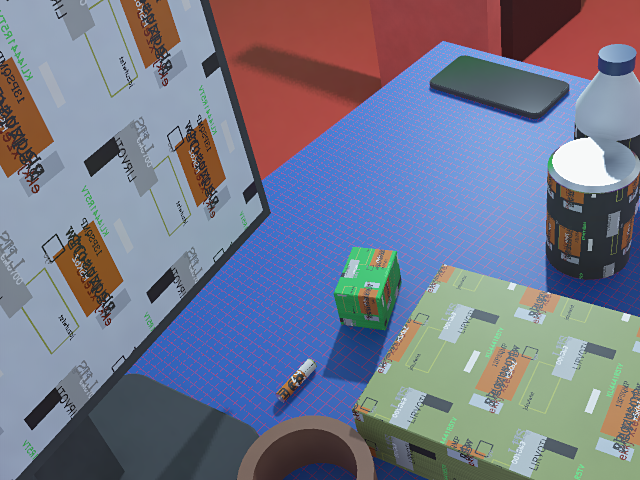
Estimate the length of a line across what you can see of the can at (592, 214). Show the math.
Physical span ≈ 12.5 cm
Endpoints: (591, 279), (594, 138)
Span in the image = √((594 − 591)² + (279 − 138)²) = 141 px
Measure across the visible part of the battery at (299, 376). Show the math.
Physical span ≈ 4.6 cm
Endpoints: (278, 399), (313, 361)
Span in the image = √((313 − 278)² + (399 − 361)²) = 52 px
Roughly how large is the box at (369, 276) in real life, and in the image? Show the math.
Physical span ≈ 7.2 cm
Endpoints: (362, 326), (373, 249)
Span in the image = √((373 − 362)² + (326 − 249)²) = 78 px
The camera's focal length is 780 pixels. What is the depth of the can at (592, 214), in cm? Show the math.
Depth = focal length × physical span ÷ span in the image = 780 × 12.5 ÷ 141 = 69.1 cm
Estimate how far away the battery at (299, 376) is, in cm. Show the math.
Depth = focal length × physical span ÷ span in the image = 780 × 4.6 ÷ 52 = 69.0 cm
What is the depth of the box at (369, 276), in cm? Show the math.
Depth = focal length × physical span ÷ span in the image = 780 × 7.2 ÷ 78 = 72.0 cm
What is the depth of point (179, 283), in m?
0.610
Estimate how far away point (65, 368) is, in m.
0.531
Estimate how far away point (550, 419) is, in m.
0.539
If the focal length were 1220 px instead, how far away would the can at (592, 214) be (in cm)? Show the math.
Depth = focal length × physical span ÷ span in the image = 1220 × 12.5 ÷ 141 = 108.2 cm
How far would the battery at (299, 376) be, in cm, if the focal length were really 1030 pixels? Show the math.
Depth = focal length × physical span ÷ span in the image = 1030 × 4.6 ÷ 52 = 91.1 cm
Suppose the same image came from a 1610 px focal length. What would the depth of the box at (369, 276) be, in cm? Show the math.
Depth = focal length × physical span ÷ span in the image = 1610 × 7.2 ÷ 78 = 148.6 cm
